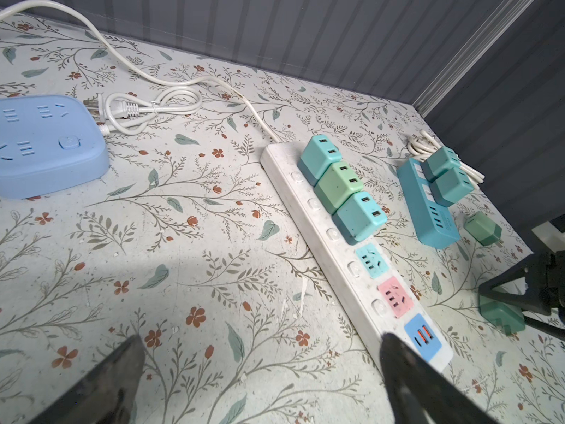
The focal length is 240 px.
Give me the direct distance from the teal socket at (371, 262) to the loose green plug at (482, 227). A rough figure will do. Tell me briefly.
Approximately 12 inches.
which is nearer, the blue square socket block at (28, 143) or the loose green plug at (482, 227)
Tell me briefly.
That's the blue square socket block.
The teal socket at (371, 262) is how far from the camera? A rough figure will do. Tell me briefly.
I'd say 11 inches.
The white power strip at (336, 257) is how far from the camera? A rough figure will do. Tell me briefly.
Approximately 11 inches.
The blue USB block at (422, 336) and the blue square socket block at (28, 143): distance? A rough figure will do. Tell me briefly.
That's roughly 16 inches.
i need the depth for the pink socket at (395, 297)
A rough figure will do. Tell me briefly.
It's about 11 inches away.
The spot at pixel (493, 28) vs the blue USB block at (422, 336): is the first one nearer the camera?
No
